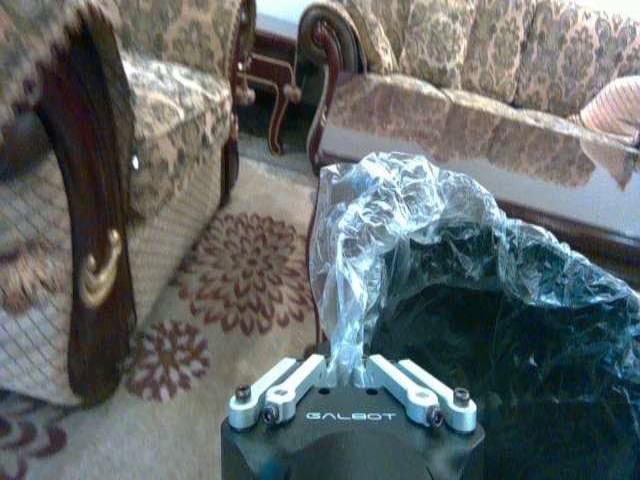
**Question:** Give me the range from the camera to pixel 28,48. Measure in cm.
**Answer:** roughly 38.9 cm

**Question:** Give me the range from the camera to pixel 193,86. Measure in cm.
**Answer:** roughly 94.2 cm

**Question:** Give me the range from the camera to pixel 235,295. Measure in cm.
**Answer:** roughly 107.1 cm

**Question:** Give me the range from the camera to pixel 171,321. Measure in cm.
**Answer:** roughly 94.5 cm

